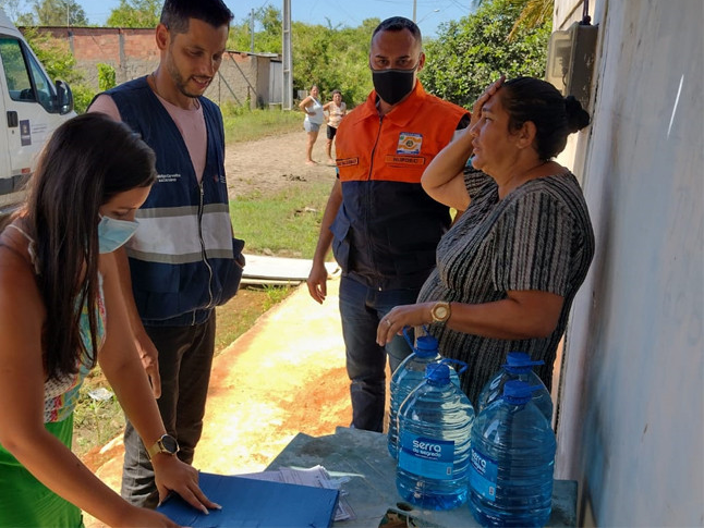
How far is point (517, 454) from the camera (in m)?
1.575
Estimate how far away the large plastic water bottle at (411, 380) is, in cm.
191.0
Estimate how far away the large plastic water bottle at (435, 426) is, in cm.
165.8
